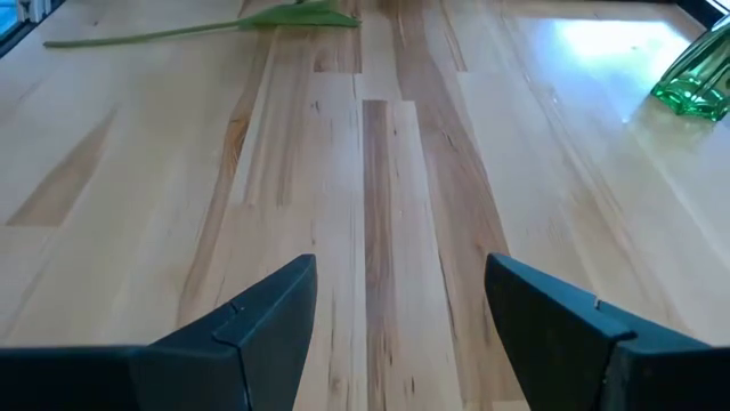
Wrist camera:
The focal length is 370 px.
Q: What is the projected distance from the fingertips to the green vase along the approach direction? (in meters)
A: 0.233 m
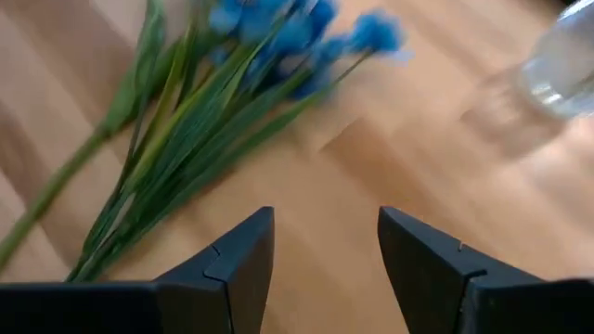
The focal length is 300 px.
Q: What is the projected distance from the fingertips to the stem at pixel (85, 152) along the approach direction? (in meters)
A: 0.050 m
